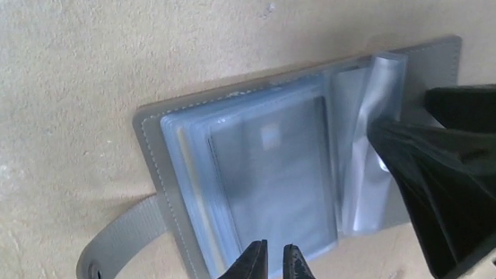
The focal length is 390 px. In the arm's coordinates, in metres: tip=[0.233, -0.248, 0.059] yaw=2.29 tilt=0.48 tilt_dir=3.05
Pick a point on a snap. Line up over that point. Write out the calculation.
Snap: at (95, 274)
Spot straight below the gripper: (247, 199)
Error right in the image ~ -0.073 m
Error up in the image ~ -0.029 m
Image right, in the arm's axes = (cos(yaw), sin(yaw)) = (cos(2.29), sin(2.29)) = (-0.659, 0.752)
Image up, in the arm's axes = (-sin(yaw), cos(yaw)) = (-0.752, -0.659)
Move = error right * image right + error up * image up = -0.073 * (-0.659, 0.752) + (-0.029) * (-0.752, -0.659) = (0.070, -0.036) m
New position = tip + move = (0.233, -0.248) + (0.070, -0.036) = (0.303, -0.284) m
Distance to move = sqrt(0.070**2 + (-0.036)**2) = 0.079 m
Already lined up (within 0.02 m)? 0.079 >= 0.02, so no
